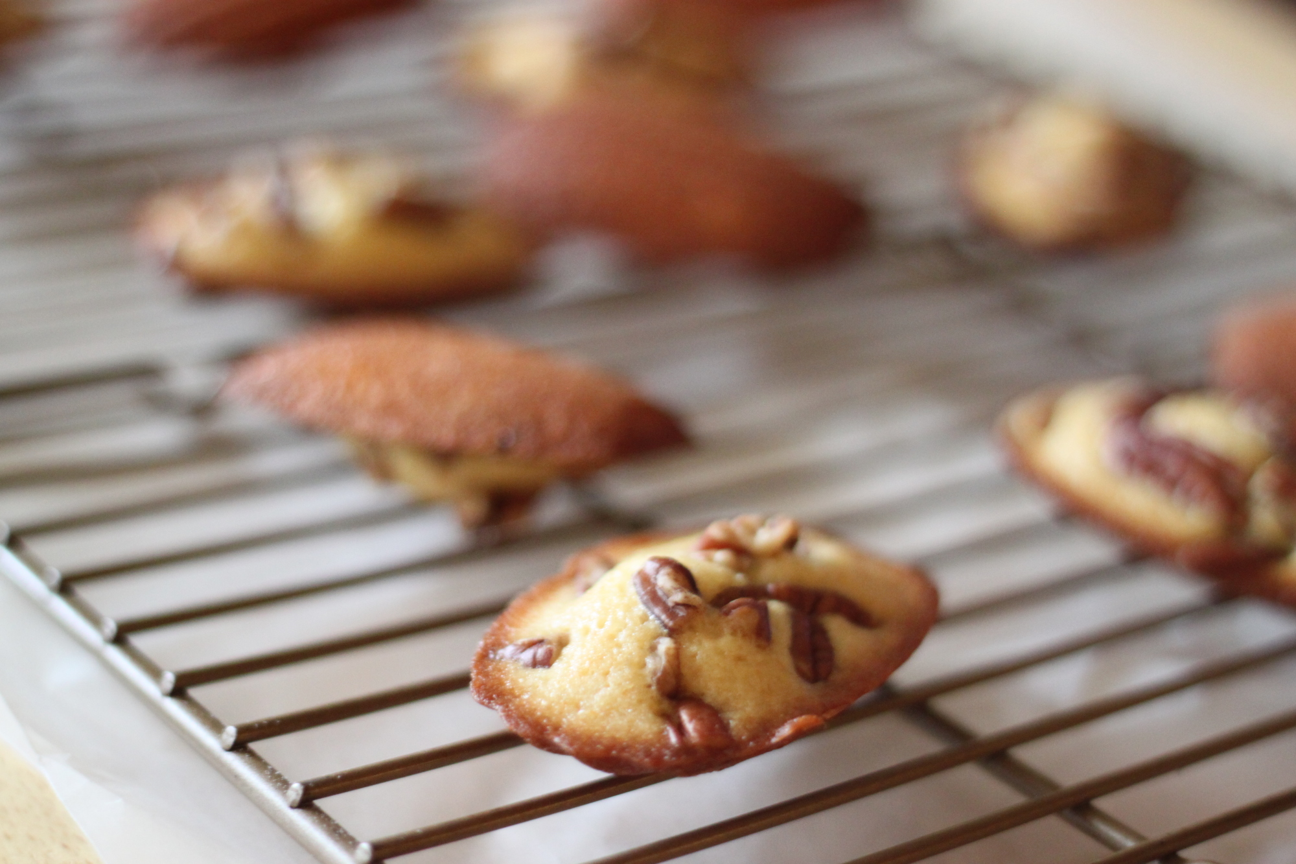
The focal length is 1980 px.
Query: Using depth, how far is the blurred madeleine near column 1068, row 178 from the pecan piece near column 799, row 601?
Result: 17.9 cm
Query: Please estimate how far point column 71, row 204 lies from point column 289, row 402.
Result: 13.3 cm
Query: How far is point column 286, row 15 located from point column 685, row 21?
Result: 9.0 cm
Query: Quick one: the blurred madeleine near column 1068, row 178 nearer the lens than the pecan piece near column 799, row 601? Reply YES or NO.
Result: NO
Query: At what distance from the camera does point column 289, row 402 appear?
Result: 28.2 cm
